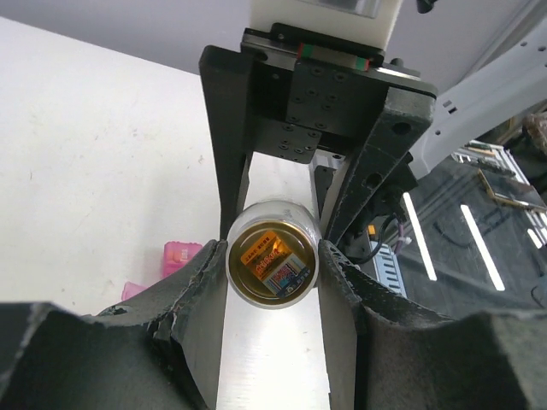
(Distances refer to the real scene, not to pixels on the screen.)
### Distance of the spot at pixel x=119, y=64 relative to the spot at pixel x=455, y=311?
Around 62.0 centimetres

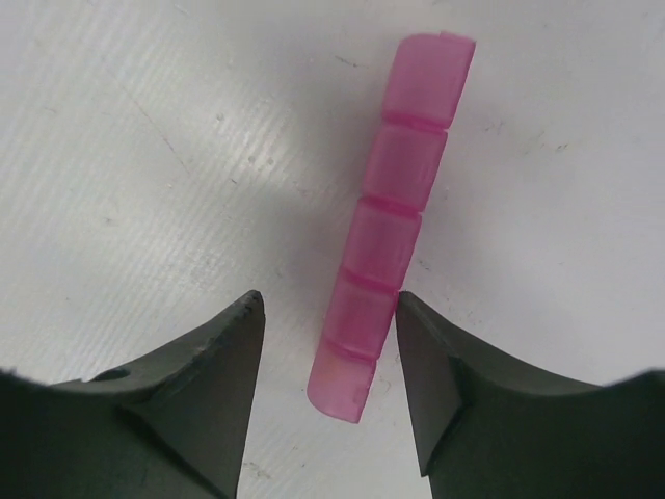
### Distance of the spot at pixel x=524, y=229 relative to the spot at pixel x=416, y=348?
Around 9.5 centimetres

